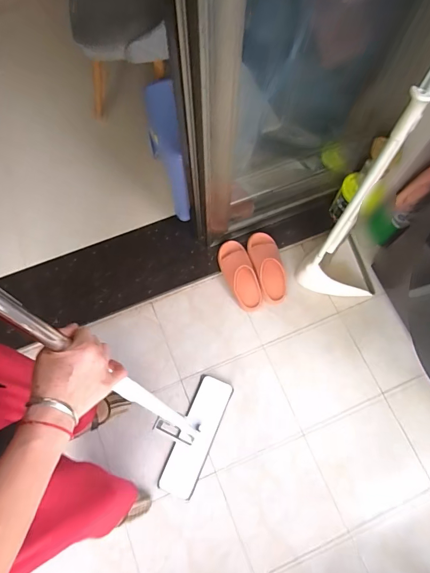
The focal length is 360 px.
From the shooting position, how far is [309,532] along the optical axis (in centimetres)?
101.6

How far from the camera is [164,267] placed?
1302 mm

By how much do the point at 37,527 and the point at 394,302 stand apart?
1.217m

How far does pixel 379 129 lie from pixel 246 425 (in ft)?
3.197

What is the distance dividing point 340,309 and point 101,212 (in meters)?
0.951

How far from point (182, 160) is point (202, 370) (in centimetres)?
71.6

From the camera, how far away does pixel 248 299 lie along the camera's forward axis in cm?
126.1

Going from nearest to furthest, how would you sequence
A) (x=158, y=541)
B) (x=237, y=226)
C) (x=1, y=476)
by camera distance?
(x=1, y=476) < (x=158, y=541) < (x=237, y=226)

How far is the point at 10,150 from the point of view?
1456 mm

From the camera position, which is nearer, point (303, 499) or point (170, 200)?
point (303, 499)

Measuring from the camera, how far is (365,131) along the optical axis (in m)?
1.090

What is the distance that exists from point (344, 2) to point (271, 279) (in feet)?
2.527

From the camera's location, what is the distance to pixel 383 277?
4.230 feet

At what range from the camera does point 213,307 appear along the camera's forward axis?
127.2cm

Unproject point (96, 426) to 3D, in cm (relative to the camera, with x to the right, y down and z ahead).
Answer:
(-36.0, 42.6, 109.7)

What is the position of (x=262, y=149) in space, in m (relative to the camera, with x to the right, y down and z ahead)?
(0.177, -0.510, 1.350)

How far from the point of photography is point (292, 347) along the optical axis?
3.995 feet

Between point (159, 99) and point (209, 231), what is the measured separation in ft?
1.474

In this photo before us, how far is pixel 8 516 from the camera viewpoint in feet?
1.003

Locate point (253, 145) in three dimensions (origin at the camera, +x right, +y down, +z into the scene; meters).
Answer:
(0.142, -0.526, 1.357)

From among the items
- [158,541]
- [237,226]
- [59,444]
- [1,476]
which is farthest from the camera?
[237,226]

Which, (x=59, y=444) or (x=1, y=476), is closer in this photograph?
(x=1, y=476)

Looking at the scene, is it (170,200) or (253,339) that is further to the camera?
(170,200)
